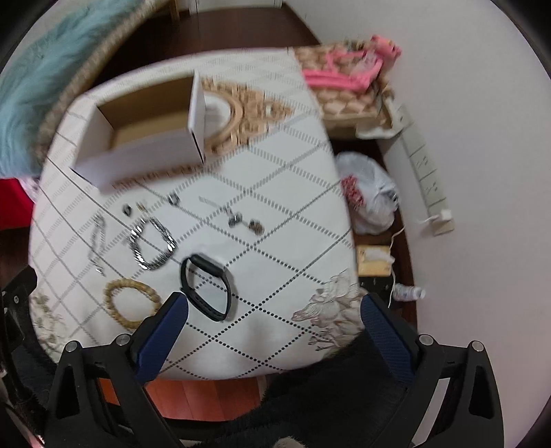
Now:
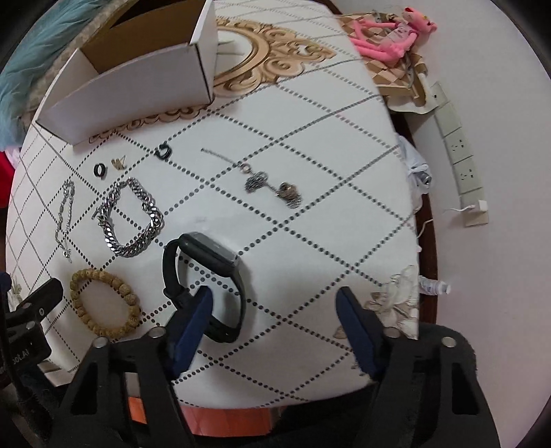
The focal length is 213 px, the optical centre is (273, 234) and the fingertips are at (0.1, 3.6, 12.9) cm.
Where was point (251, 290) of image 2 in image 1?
[234, 288]
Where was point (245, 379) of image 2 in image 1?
[233, 351]
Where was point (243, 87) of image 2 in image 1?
[224, 149]
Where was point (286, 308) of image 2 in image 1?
[257, 300]
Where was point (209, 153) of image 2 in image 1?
[204, 201]
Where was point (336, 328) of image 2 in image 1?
[293, 314]
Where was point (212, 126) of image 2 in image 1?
[205, 181]
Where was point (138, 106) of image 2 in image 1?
[152, 166]
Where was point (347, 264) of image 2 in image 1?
[296, 270]
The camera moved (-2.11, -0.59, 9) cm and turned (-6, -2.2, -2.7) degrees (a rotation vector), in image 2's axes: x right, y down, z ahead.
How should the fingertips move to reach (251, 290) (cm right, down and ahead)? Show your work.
Match in image 1: (234, 288)
Lens distortion: small
Corrected for the turn = (234, 288) rotated by (6, 2.2, 2.7) degrees = (241, 263)
Disparity in y = 263 - 290 = -27 px
Pixels from centre = 263 - 234 = 29 px
Depth = (focal length * move down - pixels from centre * move ahead) / disparity = (213 * (-0.59) - 29 * 9) / (-27) = (-125.67 - 261) / (-27) = -386.67 / (-27) = 14.3 cm
Right of the camera: about -1.6 cm
Down from the camera: about 3.9 cm
From the fingertips = (right, down, depth) - fingertips = (-1.6, 3.9, 14.3) - (0.1, 3.6, 12.9) = (-1.7, 0.3, 1.4) cm
Is that point where the fingertips would close? maybe
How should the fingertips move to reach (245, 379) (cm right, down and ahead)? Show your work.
Match in image 1: (233, 351)
Lens distortion: too large to triangulate
Depth by eye: about 13.8 cm
Right of the camera: about -2.2 cm
Down from the camera: about 11.4 cm
From the fingertips = (right, down, depth) - fingertips = (-2.2, 11.4, 13.8) - (0.1, 3.6, 12.9) = (-2.3, 7.8, 0.9) cm
Is that point where the fingertips would close? no
